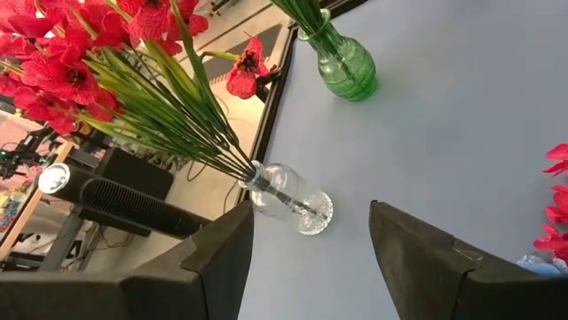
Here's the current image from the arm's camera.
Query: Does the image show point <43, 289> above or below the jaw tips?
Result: below
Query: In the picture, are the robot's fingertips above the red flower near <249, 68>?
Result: no
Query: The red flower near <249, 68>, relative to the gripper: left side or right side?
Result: left
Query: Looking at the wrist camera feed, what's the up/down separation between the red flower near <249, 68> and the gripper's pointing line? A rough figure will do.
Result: up: 0.05 m
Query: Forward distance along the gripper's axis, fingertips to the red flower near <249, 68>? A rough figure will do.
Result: roughly 0.06 m
